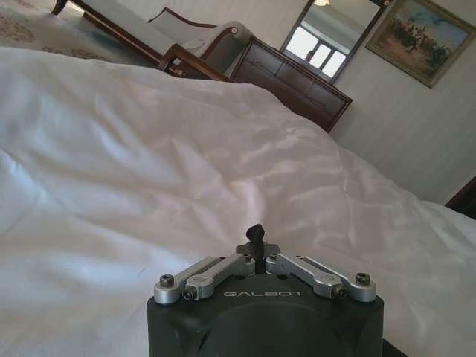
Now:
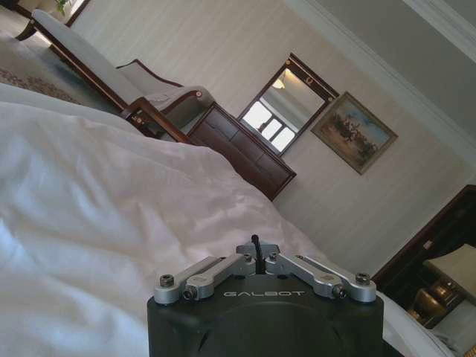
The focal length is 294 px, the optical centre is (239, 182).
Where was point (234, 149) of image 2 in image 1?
[281, 85]
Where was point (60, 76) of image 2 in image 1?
[98, 42]
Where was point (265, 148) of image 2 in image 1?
[315, 77]
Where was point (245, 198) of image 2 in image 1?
[295, 130]
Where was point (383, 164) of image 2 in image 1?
[459, 70]
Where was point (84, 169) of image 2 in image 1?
[104, 108]
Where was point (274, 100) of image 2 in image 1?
[318, 21]
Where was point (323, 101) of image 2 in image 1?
[377, 8]
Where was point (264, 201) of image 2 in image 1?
[318, 131]
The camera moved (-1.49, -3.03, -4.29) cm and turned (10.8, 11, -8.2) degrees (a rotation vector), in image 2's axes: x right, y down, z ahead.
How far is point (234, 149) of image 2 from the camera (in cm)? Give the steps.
In image 1: (281, 85)
Lens distortion: small
Without the rotation = (281, 85) rotated by (-10.8, -11, 8.2) degrees = (233, 147)
Shift in y = 147 - 149 = -2 px, too small to triangulate
Estimated depth ≈ 307.9 cm
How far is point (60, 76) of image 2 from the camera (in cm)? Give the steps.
In image 1: (98, 42)
Lens distortion: small
Without the rotation = (98, 42) rotated by (-10.8, -11, 8.2) degrees = (55, 71)
Shift in x = 55 - 60 = -5 px, too small to triangulate
Estimated depth ≈ 288.3 cm
